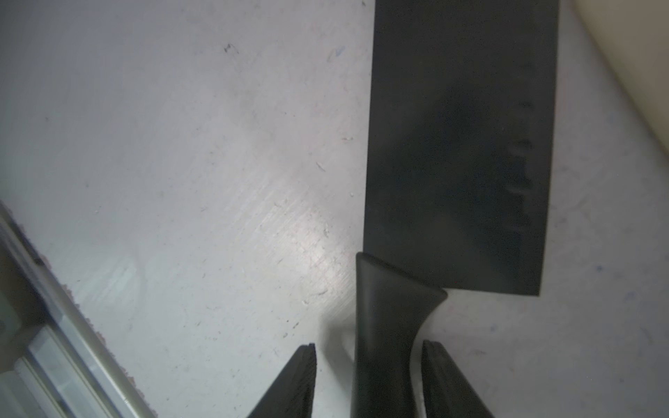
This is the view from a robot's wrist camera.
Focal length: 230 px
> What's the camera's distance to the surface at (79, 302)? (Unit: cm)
Maybe 13.0 cm.
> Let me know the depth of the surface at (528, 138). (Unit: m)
I'd say 0.080 m.
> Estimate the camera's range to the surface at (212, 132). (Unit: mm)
The depth is 106 mm.
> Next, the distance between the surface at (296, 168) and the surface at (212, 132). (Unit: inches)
It comes to 1.7 in.
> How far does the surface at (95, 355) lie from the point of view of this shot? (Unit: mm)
About 130 mm from the camera.
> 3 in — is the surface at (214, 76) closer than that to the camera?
no
